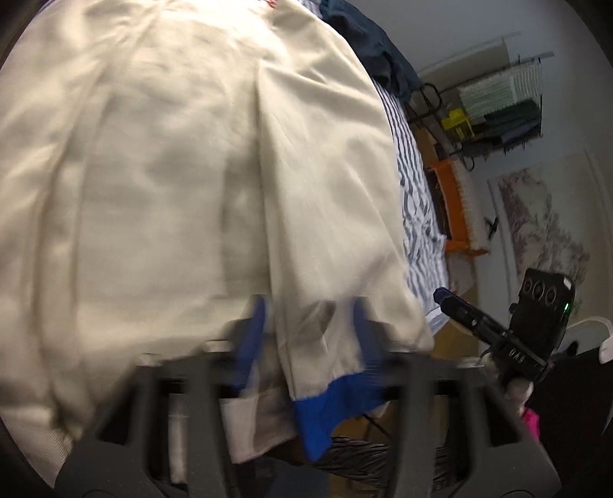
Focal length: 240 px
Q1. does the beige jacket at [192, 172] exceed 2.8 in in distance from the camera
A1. yes

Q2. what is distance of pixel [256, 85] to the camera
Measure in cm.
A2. 16.9 cm

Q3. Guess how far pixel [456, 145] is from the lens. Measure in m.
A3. 2.292 m

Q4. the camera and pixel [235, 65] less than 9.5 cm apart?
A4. no

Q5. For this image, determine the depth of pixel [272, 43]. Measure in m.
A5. 0.195 m

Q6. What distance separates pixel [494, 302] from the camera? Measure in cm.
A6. 280.7 cm

